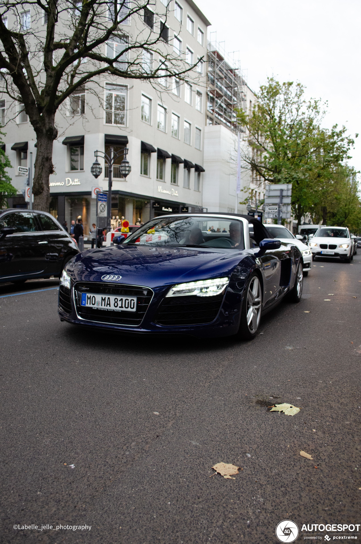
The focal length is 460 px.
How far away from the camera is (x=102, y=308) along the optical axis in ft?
14.1

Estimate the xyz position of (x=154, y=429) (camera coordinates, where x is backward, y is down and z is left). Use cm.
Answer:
(-271, 92, 15)

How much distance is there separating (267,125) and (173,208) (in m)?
9.99

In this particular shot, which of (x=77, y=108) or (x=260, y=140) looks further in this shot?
(x=260, y=140)

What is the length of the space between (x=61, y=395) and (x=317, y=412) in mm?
1741

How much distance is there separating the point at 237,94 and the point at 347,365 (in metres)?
52.5

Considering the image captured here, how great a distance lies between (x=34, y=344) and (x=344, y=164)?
39.9m

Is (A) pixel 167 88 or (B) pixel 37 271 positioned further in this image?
(A) pixel 167 88

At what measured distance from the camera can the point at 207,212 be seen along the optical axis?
18.8 ft

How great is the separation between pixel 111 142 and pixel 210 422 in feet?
98.5

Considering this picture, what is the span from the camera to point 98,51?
29172 millimetres

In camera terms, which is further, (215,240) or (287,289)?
(287,289)

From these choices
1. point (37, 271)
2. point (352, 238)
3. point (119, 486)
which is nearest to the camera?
point (119, 486)

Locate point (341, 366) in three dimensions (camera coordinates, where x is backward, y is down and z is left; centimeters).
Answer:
(-414, 84, -144)

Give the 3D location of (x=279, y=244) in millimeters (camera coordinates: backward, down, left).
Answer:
(-5441, -325, -1157)

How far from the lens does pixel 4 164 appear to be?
2716cm

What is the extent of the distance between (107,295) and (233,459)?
88.8 inches

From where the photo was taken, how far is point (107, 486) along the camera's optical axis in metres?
2.11

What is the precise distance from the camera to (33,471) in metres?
2.23

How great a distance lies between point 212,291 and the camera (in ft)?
14.0

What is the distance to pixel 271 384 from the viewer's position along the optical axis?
3559mm

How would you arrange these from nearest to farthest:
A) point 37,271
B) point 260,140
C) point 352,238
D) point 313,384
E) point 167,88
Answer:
point 313,384 → point 37,271 → point 167,88 → point 352,238 → point 260,140

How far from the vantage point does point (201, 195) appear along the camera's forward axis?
4469 cm
